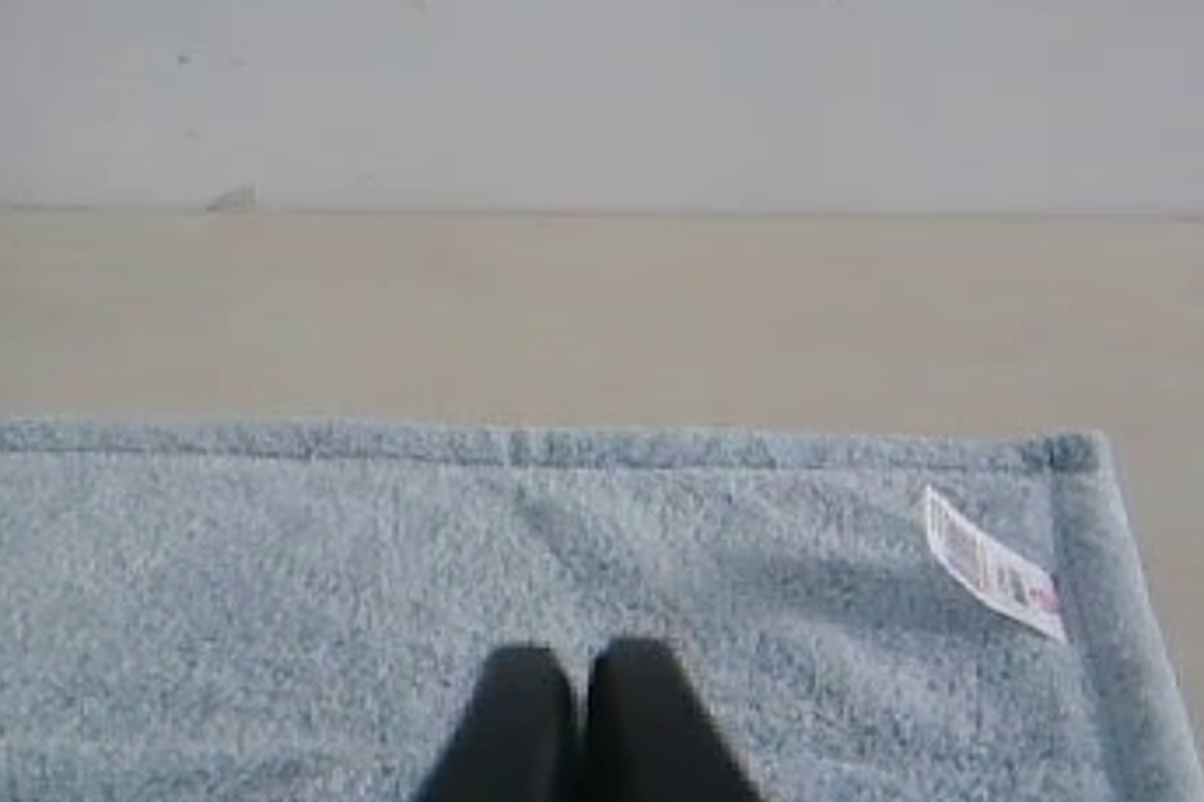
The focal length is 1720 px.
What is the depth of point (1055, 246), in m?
0.659
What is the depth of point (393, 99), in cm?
68.9
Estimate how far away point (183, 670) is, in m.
0.452
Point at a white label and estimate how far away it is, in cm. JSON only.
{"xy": [1006, 579], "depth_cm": 47.2}
